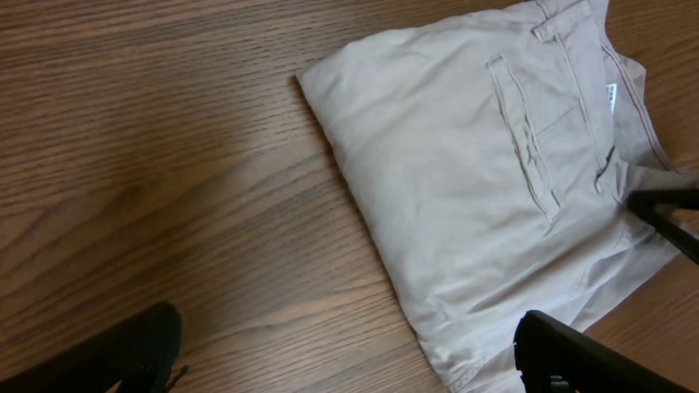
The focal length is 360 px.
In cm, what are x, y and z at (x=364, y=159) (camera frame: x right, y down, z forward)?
(0.9, -2.8, 26.2)

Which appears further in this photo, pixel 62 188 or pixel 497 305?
pixel 497 305

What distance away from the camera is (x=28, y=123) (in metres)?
0.209

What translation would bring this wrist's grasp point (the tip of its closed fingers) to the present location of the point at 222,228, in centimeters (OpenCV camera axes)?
(-9.1, -1.2, 15.6)

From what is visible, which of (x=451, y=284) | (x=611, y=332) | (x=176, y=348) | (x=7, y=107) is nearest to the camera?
(x=176, y=348)

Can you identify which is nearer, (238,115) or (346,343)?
(238,115)

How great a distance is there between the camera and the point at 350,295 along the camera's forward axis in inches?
11.34

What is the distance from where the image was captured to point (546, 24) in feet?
0.983

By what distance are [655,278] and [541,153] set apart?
0.783ft

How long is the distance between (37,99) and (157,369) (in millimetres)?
212

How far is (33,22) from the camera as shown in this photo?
0.203 m

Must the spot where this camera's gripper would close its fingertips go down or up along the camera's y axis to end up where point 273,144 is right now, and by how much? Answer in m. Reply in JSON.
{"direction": "up", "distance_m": 0.072}

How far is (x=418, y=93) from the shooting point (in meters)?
0.270

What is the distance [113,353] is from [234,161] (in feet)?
0.621

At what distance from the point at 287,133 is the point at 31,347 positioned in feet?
0.713

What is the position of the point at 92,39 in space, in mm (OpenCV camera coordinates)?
(-157, -96, 212)

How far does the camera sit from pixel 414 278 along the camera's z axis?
0.929ft

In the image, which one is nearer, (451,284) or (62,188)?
(62,188)

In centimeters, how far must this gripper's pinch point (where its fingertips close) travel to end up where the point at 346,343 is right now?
21.7

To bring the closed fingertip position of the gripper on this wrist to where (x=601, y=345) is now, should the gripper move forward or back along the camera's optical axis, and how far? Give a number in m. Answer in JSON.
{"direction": "back", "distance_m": 0.023}

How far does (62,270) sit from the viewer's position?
226 millimetres

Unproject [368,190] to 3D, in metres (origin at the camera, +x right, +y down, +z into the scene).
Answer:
(0.012, -0.006, 0.267)

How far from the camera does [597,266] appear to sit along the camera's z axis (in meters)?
0.333

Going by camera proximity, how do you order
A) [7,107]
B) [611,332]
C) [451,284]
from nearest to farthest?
[7,107] → [451,284] → [611,332]

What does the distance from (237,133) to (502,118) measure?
21.0 cm

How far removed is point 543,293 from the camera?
1.022 ft

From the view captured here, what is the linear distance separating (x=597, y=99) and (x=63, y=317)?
17.80 inches
